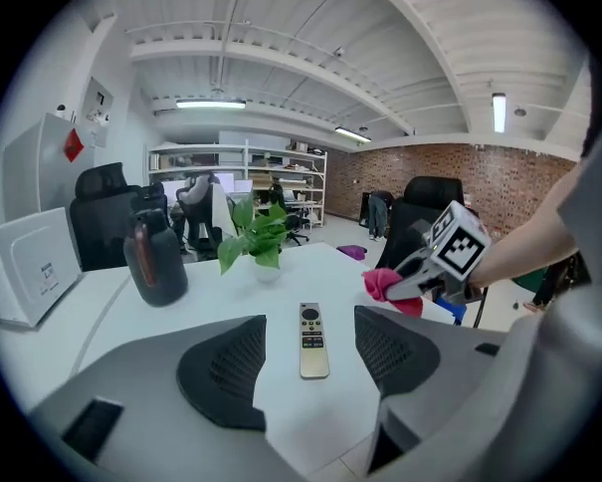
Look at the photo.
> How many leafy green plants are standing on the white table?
There is one leafy green plant on the table.
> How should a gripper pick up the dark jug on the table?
Grip it firmly and keep it upright.
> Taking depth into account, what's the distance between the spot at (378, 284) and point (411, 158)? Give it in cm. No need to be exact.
456 centimetres
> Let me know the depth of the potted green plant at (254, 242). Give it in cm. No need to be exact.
38 centimetres
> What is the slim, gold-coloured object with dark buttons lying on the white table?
It is a remote control.
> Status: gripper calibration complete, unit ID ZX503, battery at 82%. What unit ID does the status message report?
The reported unit ID is ZX503.
